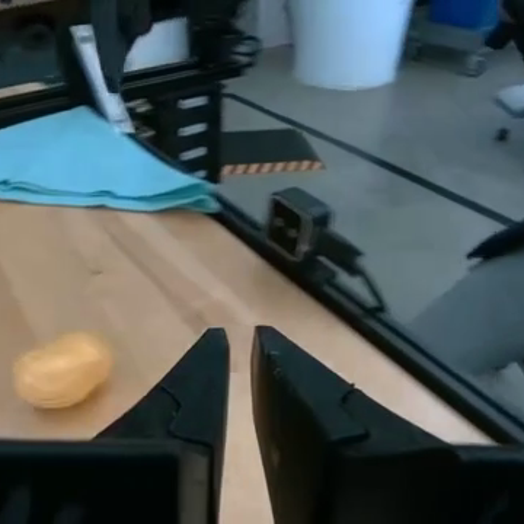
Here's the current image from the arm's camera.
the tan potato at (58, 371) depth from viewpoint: 10 in.
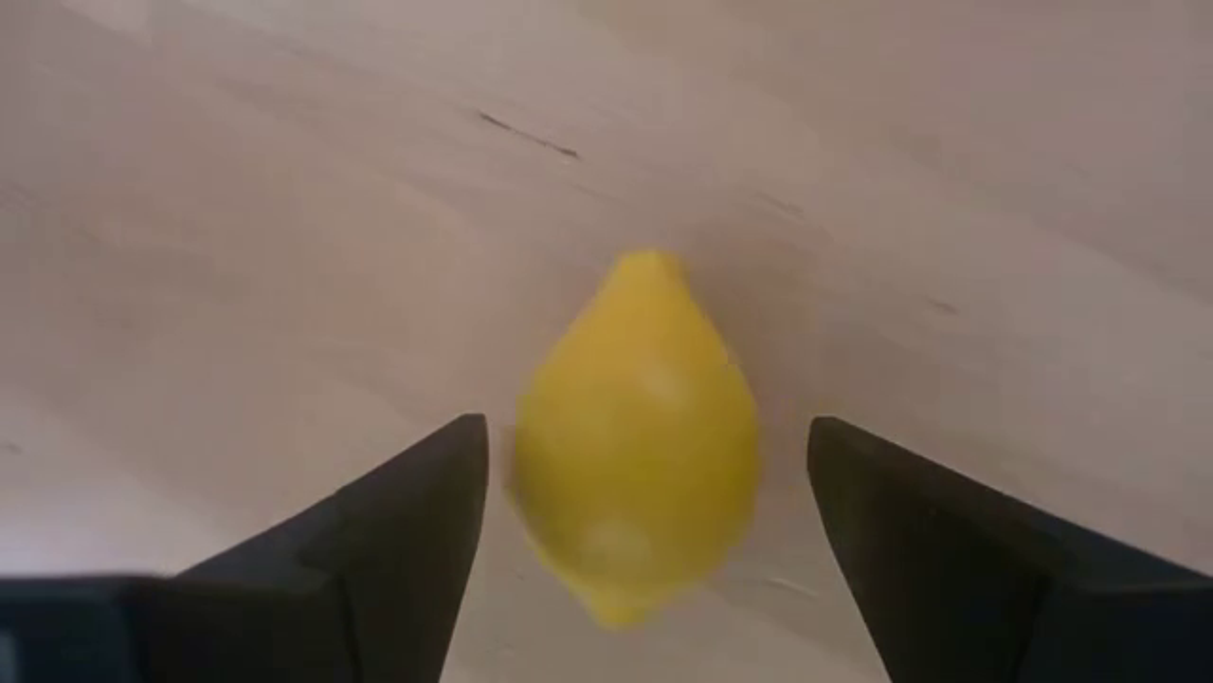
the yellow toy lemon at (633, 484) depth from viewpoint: 4 in.
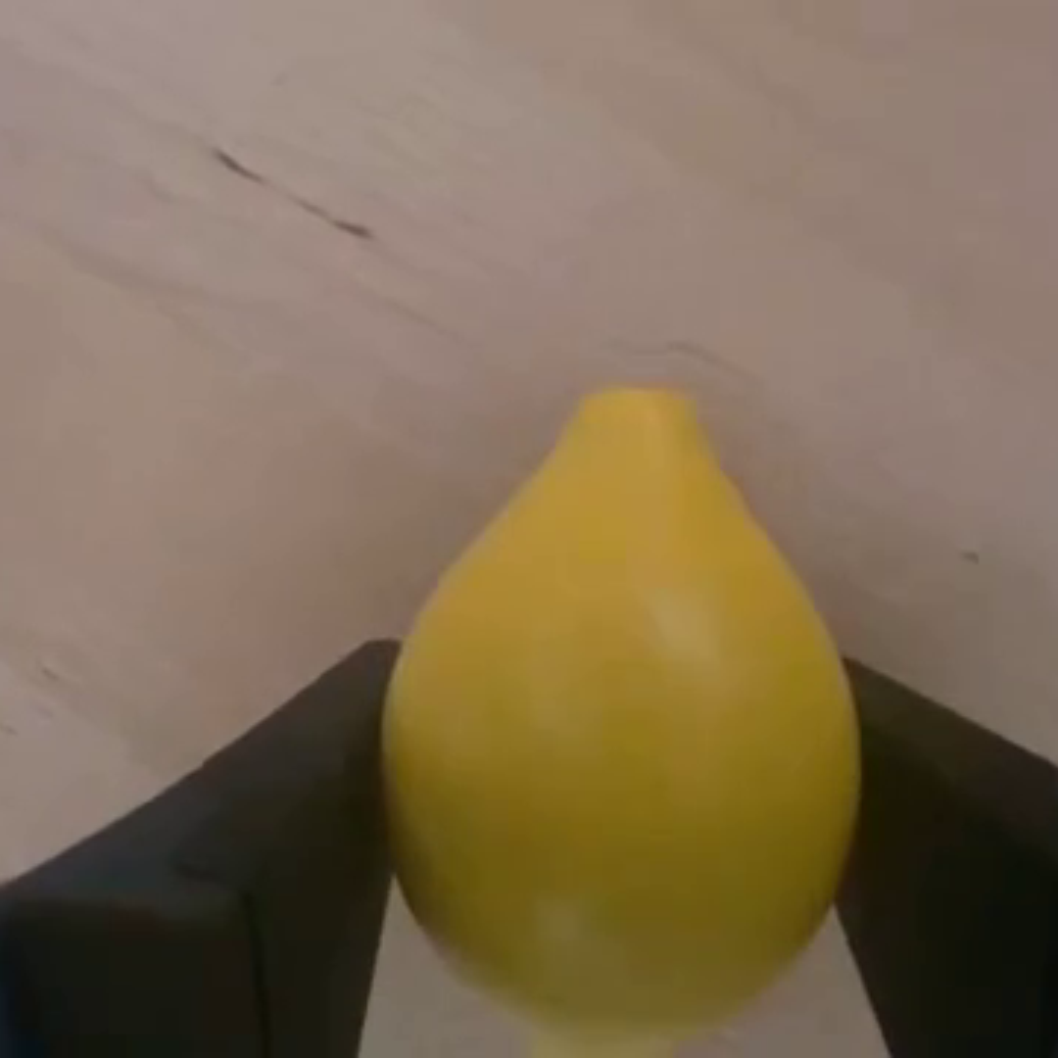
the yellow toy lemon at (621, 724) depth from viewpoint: 3 in.
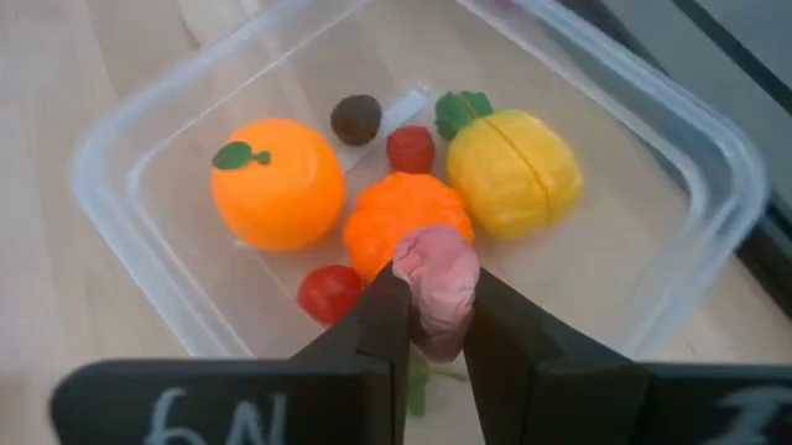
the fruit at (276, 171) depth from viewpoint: 6 in.
